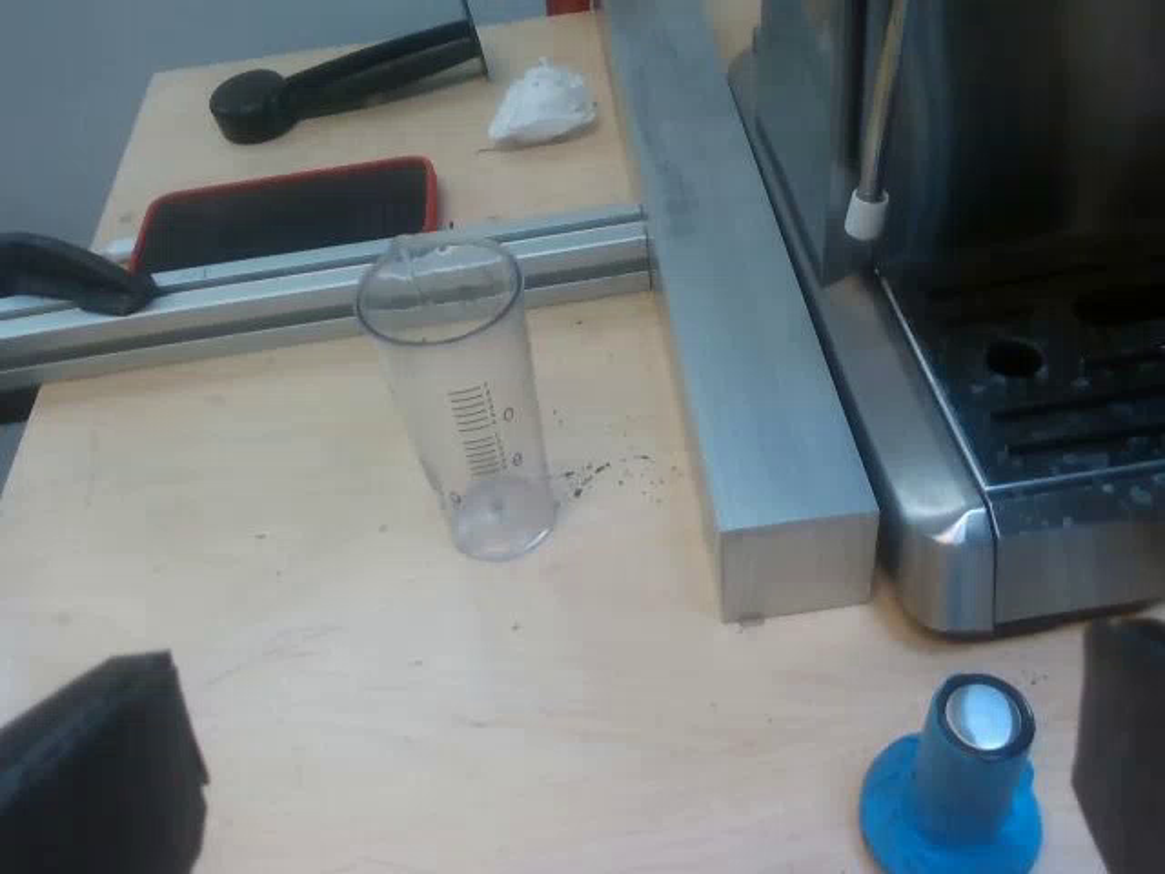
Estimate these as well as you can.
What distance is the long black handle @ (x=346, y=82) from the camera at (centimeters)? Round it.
~62 cm.
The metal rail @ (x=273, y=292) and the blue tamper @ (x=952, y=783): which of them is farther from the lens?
The metal rail.
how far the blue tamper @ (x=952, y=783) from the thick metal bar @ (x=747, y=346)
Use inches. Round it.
~7 in.
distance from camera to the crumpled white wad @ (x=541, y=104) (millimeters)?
~580 mm.
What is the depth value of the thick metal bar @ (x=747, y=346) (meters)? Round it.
~0.40 m.
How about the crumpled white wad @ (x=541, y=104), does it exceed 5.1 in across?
Nope.
